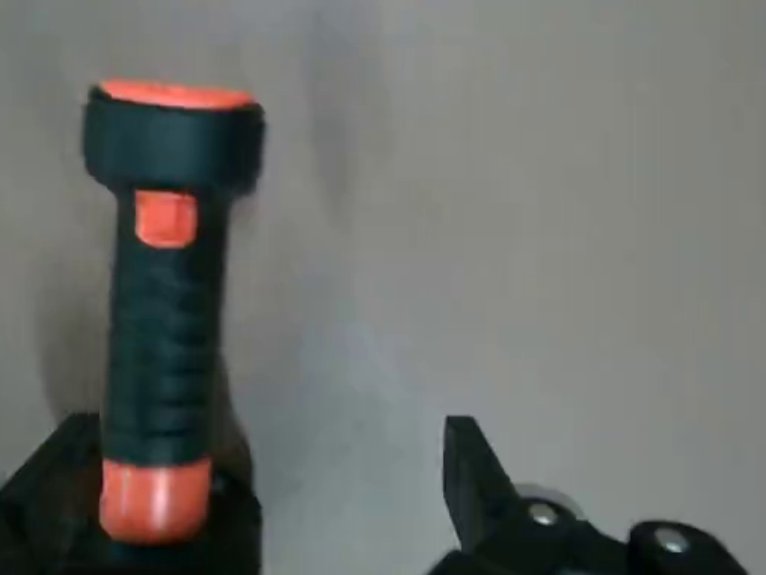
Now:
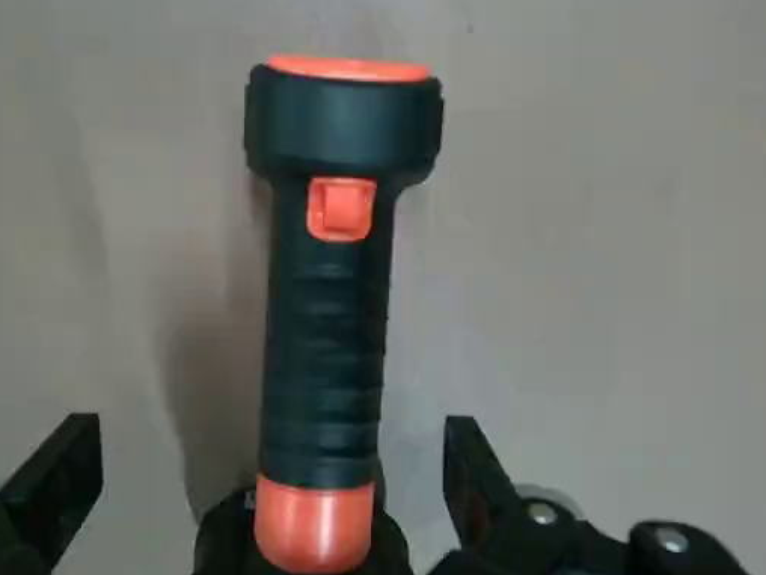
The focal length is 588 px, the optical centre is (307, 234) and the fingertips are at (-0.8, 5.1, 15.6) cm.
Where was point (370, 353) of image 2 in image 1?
[198, 347]
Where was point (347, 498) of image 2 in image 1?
[179, 475]
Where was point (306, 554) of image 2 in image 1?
[141, 526]
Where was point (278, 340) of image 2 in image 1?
[116, 331]
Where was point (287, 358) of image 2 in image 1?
[122, 347]
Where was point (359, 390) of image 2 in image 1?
[188, 378]
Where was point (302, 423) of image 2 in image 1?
[134, 406]
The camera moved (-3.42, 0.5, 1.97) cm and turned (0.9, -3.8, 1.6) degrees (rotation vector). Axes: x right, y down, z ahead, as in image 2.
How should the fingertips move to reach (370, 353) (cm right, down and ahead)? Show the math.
Same point in image 1: (198, 347)
Lens distortion: small
With the camera's turn undone = (198, 347) rotated by (-0.9, 3.8, -1.6) degrees = (241, 358)
Shift in x = 241 - 370 = -129 px
Pixels from centre = 241 - 307 = -66 px
Depth = (focal length × move right - pixels from centre × move ahead) / shift = (588 × (-3.42) - (-66) × 1.97) / (-129) = (-2010.96 - (-130.02)) / (-129) = -1880.94 / (-129) = 14.6 cm
Right of the camera = (x - centre x) × depth / focal length = (370 - 307) × 14.6 / 588 = 1.6 cm
Down from the camera = (y - centre y) × depth / focal length = (353 - 234) × 14.6 / 588 = 3.0 cm
From the fingertips = (right, down, depth) - fingertips = (1.6, 3.0, 14.6) - (-0.8, 5.1, 15.6) = (2.4, -2.1, -1.0) cm
Would closing now pinch that exact spot? no
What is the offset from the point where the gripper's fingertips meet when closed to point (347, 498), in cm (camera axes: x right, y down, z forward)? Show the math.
Same point in image 1: (179, 475)
Lens distortion: small
With the camera's turn undone = (179, 475) rotated by (-0.9, 3.8, -1.6) degrees = (225, 486)
Shift in x = 225 - 347 = -122 px
Pixels from centre = 225 - 307 = -82 px
Depth = (focal length × move right - pixels from centre × move ahead) / shift = (588 × (-3.42) - (-82) × 1.97) / (-122) = (-2010.96 - (-161.54)) / (-122) = -1849.42 / (-122) = 15.2 cm
Right of the camera = (x - centre x) × depth / focal length = (347 - 307) × 15.2 / 588 = 1.0 cm
Down from the camera = (y - centre y) × depth / focal length = (498 - 234) × 15.2 / 588 = 6.8 cm
From the fingertips = (right, down, depth) - fingertips = (1.0, 6.8, 15.2) - (-0.8, 5.1, 15.6) = (1.8, 1.7, -0.4) cm
Would closing now pinch that exact spot? maybe
